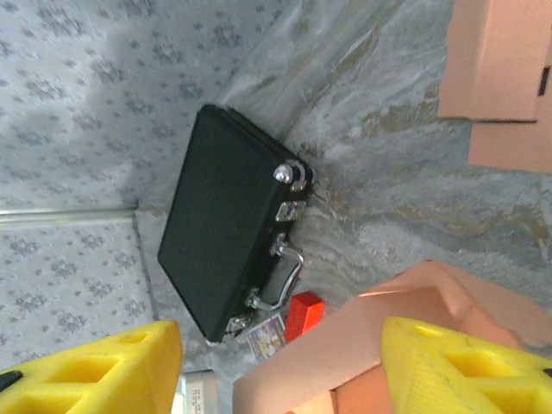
Input: Distance check: which is closer to the gripper's fingertips, the paper box at x=338, y=353 or the small red block at x=305, y=306?
Output: the paper box
Input: In the image, does the paper box at x=338, y=353 appear up or down from the black case at x=242, y=189?
Output: down
Input: The black case at x=242, y=189 doesn't move, so does the paper box at x=338, y=353 have to travel farther from the camera or closer to the camera to get to it?
Output: farther
Input: What's the sideways direction that gets the gripper clear of the black case at x=242, y=189?
Output: right
Input: As seen in the frame, should the paper box at x=338, y=353 be carried up or down to reach the handle?
Output: up
